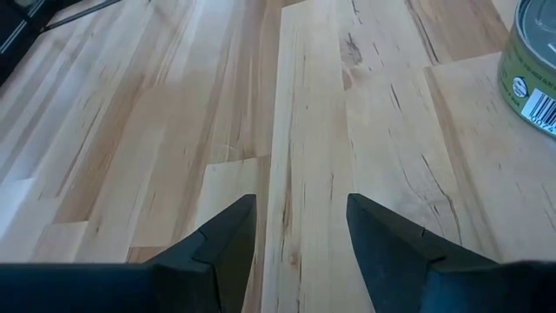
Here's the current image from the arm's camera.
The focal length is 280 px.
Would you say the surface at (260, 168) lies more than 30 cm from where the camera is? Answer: no
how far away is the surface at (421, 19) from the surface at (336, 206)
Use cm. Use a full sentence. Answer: distance from the surface at (336, 206) to the surface at (421, 19) is roughly 13 cm
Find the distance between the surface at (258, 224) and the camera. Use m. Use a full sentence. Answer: The surface at (258, 224) has a depth from the camera of 0.14 m.
